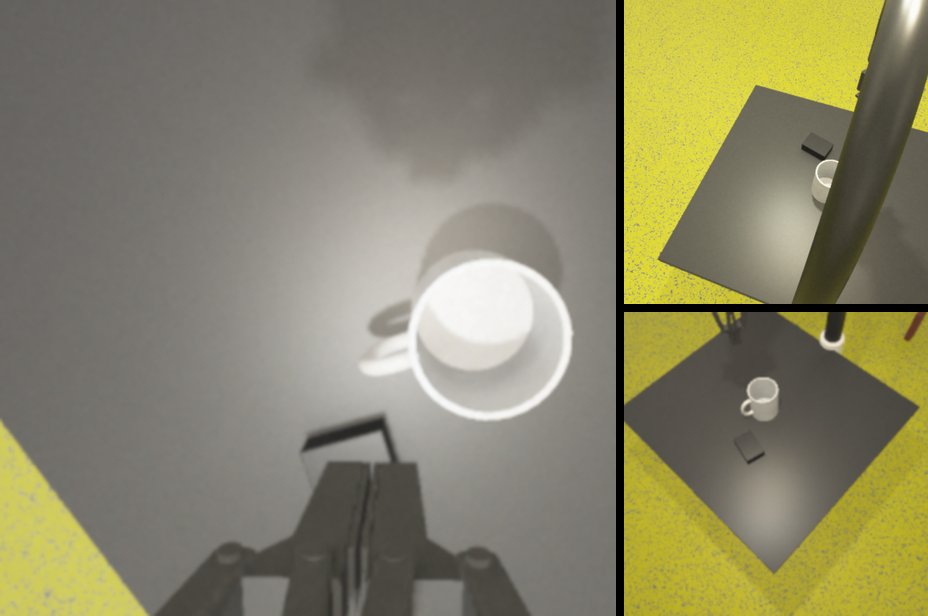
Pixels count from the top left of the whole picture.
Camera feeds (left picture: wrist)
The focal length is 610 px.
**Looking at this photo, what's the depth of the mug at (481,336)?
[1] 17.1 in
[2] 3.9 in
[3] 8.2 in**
1

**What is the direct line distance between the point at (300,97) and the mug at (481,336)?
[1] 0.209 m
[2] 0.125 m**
1

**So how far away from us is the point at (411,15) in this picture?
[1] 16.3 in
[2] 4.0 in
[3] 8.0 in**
1

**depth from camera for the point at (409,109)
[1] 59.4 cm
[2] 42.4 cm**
2

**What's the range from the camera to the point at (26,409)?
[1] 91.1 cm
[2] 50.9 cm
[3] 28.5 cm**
2

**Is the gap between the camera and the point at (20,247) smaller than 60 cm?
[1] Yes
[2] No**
1

